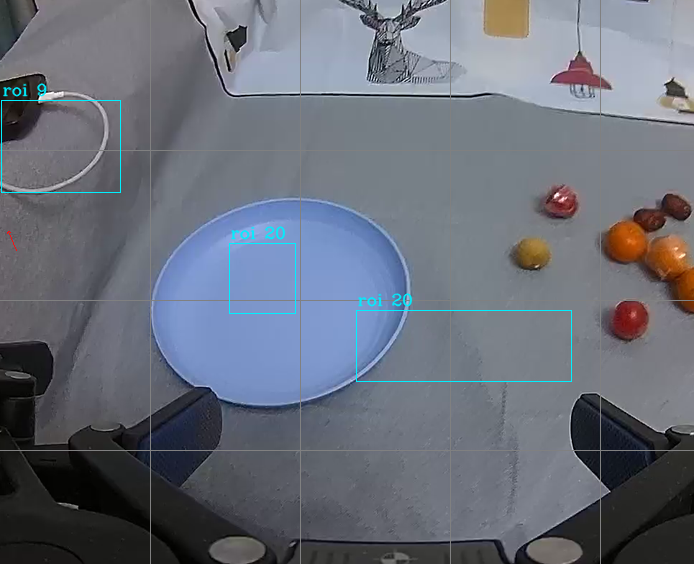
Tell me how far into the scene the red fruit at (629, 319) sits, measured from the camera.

Roughly 14.4 in

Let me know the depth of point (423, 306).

Roughly 16.4 in

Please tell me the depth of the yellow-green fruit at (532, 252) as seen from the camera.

Roughly 16.6 in

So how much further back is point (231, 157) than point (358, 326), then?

Roughly 6.3 in

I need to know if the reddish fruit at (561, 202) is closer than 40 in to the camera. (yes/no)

Yes

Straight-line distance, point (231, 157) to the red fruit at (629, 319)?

Roughly 16.6 in

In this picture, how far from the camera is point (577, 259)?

Roughly 17.1 in

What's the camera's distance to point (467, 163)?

Roughly 20.6 in

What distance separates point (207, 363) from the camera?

Roughly 15.3 in

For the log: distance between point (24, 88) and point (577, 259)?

Roughly 19.6 in

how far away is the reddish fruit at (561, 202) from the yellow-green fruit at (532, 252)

Roughly 2.8 in

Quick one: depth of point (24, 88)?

Roughly 14.7 in

